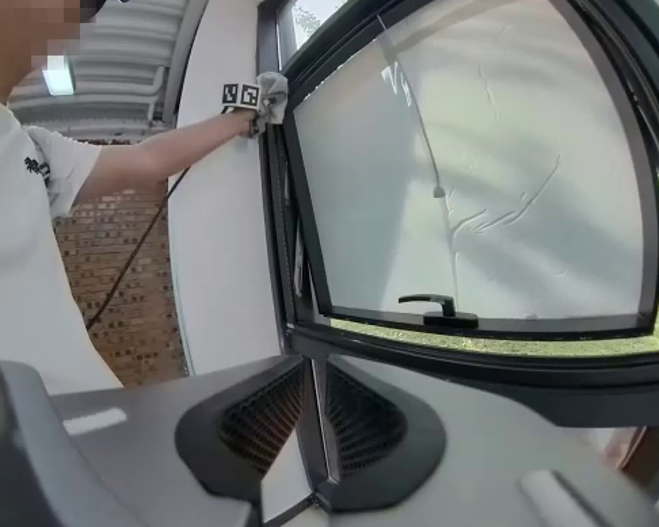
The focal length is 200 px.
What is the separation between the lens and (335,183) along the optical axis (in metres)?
0.537

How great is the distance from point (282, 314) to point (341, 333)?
212mm

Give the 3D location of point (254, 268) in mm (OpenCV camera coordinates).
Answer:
(-216, 16, 564)

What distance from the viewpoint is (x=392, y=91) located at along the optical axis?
0.362 metres

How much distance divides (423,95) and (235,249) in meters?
0.583

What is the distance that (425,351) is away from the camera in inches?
11.74

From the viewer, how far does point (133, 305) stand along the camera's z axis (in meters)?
1.111

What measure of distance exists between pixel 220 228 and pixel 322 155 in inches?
13.93

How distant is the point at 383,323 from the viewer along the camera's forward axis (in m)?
0.461

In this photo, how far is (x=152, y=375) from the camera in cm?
112.6

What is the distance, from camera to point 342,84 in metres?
0.440

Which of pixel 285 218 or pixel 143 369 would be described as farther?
pixel 143 369

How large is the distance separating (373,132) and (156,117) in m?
2.020

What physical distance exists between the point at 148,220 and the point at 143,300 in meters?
0.611

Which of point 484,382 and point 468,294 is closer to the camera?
point 484,382

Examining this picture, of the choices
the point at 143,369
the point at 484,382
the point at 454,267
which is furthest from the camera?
the point at 143,369

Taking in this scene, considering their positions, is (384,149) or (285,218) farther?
(285,218)

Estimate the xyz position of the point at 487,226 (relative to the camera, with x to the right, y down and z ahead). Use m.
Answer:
(0.282, -0.063, 0.313)

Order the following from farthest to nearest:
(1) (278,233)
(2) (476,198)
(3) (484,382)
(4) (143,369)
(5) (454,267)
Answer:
(4) (143,369)
(1) (278,233)
(5) (454,267)
(2) (476,198)
(3) (484,382)

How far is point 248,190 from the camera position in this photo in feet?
1.854

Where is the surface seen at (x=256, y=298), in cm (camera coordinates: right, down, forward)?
(-20.7, 10.2, 56.1)

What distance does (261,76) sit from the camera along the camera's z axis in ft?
1.473

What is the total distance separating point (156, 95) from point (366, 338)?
2008mm
